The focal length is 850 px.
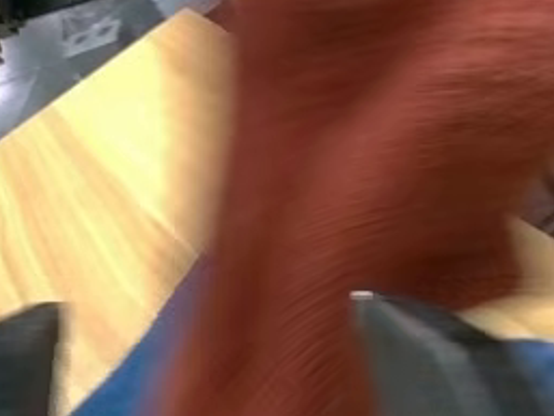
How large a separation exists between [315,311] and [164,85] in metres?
0.381

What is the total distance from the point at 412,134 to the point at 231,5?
32 mm

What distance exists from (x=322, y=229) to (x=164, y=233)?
0.927 feet

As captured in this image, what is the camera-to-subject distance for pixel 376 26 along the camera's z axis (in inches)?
4.51

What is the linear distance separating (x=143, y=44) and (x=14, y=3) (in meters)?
0.368

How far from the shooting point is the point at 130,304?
0.365 m

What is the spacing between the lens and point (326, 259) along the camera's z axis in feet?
0.372

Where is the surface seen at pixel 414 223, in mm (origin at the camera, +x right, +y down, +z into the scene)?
(17, 2, 110)

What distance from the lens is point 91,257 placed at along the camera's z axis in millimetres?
397

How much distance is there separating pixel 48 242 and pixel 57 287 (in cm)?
3.5

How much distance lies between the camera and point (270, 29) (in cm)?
11.7

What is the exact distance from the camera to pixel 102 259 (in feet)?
1.292

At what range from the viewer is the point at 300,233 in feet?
0.379

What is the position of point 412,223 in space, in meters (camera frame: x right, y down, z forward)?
(0.017, 0.002, 0.110)

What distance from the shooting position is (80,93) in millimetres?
514

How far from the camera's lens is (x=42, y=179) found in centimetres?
46.0

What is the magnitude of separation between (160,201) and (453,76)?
0.311 m

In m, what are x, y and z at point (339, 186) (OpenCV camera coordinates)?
(0.008, -0.003, 0.112)
